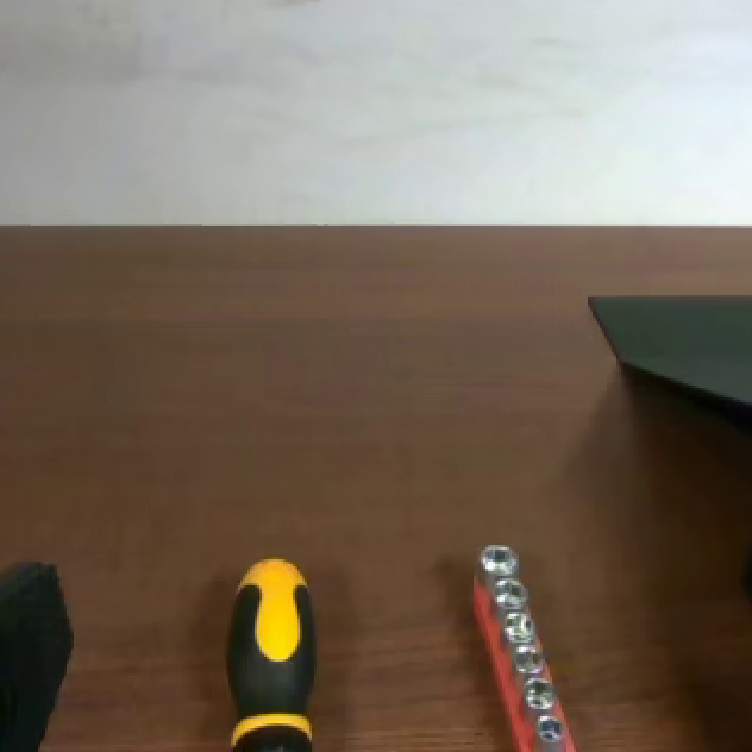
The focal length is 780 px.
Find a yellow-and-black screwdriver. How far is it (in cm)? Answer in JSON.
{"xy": [274, 612], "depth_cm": 26.5}
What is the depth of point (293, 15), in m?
0.551
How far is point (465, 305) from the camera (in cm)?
53.2
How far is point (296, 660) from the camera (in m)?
0.257
